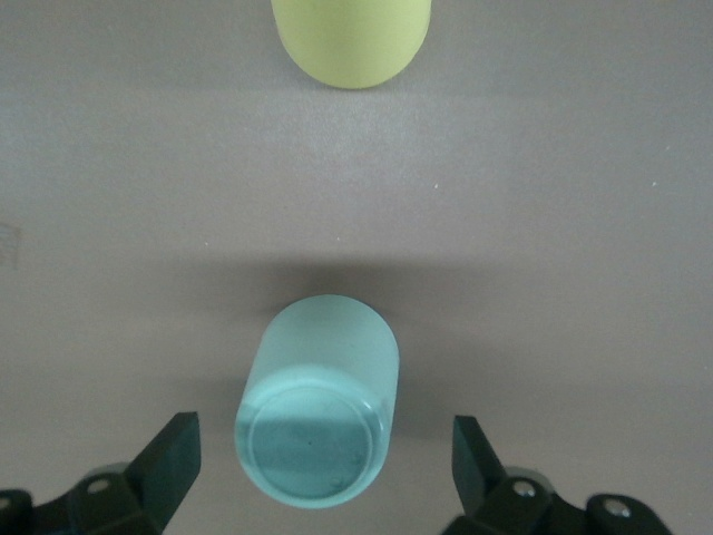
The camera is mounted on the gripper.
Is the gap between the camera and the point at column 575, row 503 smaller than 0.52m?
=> yes
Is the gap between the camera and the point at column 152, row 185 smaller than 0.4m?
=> yes
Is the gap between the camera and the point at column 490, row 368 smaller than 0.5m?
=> yes
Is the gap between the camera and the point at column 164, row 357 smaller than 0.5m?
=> yes
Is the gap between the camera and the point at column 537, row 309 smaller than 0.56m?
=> yes
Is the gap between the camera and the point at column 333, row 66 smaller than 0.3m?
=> yes
